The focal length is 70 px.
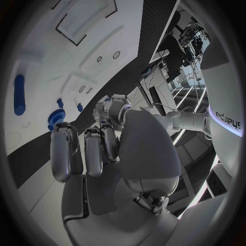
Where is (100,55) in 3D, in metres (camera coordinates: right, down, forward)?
(-0.045, -0.119, 0.120)

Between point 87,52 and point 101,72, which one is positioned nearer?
point 87,52

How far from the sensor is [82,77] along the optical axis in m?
0.14

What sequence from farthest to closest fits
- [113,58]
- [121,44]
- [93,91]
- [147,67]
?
[147,67]
[93,91]
[113,58]
[121,44]

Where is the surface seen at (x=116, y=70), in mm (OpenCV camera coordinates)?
(-19, -153, 225)

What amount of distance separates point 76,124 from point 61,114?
0.27m

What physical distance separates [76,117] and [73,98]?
163 millimetres

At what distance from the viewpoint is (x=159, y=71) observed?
3.954ft

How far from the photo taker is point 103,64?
15.2cm

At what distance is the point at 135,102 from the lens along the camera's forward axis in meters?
1.54

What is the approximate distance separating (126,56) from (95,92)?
0.16 meters

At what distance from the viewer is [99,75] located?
183 mm

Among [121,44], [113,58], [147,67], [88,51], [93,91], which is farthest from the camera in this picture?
[147,67]

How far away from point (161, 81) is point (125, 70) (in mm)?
1410

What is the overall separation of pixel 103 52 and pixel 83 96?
0.455 feet

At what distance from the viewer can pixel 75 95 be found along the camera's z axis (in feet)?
0.57

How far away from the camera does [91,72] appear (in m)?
0.15

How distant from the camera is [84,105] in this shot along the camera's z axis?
0.28m

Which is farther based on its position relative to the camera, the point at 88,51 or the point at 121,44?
the point at 121,44

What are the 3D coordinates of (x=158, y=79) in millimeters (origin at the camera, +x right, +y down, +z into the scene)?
(797, -762, 1271)

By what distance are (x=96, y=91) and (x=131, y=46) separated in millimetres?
179

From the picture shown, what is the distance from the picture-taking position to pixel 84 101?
0.26 metres
